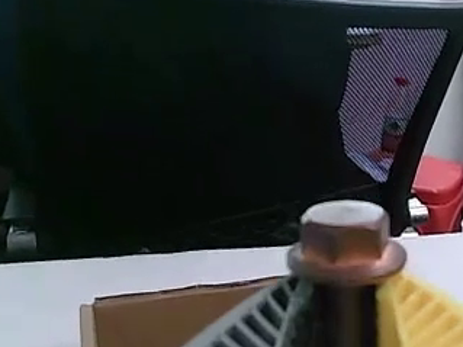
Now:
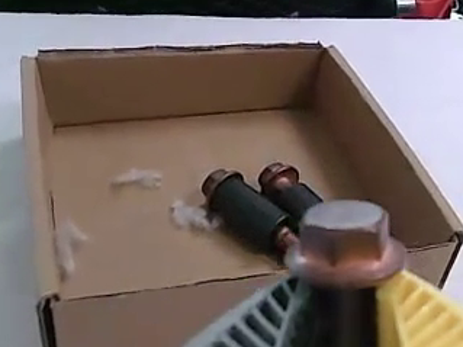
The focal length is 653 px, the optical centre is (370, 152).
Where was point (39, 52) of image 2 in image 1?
[96, 300]
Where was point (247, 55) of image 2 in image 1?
hidden
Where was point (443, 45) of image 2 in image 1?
[457, 257]
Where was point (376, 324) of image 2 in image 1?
on the gripper
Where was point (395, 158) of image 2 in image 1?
out of view
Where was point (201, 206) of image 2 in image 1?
out of view
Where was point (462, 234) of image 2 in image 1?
out of view
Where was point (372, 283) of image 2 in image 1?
on the gripper
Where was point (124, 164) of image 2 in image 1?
out of view
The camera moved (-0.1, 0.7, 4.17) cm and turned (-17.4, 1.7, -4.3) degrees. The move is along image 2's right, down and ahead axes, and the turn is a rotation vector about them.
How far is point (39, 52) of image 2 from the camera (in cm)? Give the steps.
Match in image 1: (96, 300)
Lens distortion: small
Without the rotation = (96, 300) rotated by (17.4, -1.7, 4.3) degrees = (75, 78)
Disparity in x = 75 - 39 = 36 px
Pixels from centre = 75 - 370 = -295 px
Depth = (focal length × move right - pixels from centre × move ahead) / disparity = (653 × (-0.1) - (-295) × 4.17) / 36 = (-65.3 - (-1230.15)) / 36 = 1164.85 / 36 = 32.4 cm
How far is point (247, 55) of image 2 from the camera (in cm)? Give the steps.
Match in image 1: hidden, so can't triangulate
Depth by eye ≈ 36.5 cm
